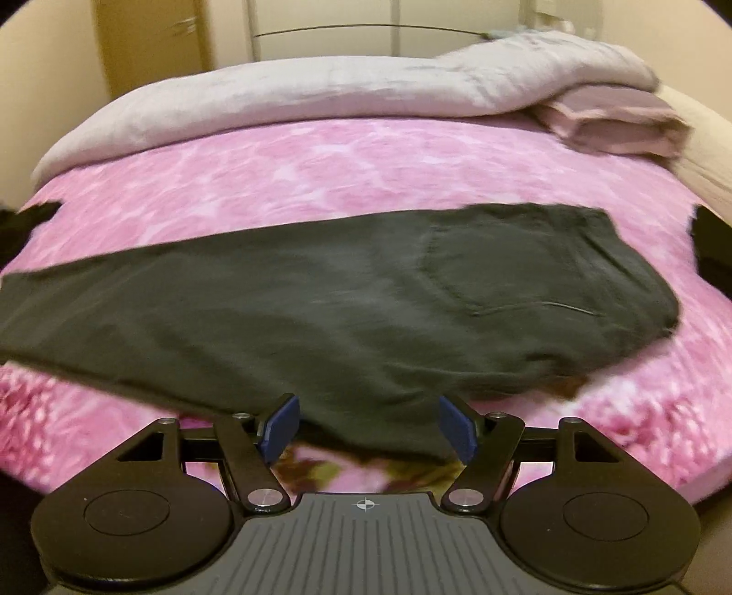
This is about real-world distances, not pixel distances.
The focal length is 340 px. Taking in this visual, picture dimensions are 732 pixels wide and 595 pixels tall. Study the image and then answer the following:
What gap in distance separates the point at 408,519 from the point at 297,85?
0.622 m

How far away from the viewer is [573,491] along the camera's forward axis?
0.174ft

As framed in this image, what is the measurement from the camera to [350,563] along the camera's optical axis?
42 millimetres

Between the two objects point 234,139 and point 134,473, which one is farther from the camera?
point 234,139

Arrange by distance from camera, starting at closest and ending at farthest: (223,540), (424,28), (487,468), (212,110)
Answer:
(223,540) → (487,468) → (212,110) → (424,28)

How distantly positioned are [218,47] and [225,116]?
1.897 m

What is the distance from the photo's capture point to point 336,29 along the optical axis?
5.083 ft

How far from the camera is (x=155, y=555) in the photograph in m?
0.036

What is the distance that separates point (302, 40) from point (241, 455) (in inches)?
93.02

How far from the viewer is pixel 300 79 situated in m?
0.481

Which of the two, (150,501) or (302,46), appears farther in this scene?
(302,46)

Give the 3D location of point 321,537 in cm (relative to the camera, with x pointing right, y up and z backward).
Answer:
(-0.8, -3.7, -4.8)

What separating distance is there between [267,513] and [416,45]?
7.781ft

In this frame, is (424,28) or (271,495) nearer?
(271,495)

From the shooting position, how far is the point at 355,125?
0.507 m

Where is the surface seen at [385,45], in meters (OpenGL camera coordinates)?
(0.102, 1.701, -1.641)

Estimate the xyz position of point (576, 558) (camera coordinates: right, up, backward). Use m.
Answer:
(0.033, -0.038, -0.036)

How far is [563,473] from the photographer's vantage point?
0.196 ft

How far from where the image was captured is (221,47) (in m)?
1.547

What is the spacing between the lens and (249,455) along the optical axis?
0.073 m

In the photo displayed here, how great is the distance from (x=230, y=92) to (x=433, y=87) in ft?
1.192

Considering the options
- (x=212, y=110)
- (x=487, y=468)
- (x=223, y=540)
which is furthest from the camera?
(x=212, y=110)

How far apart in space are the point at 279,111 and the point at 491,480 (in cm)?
61.0
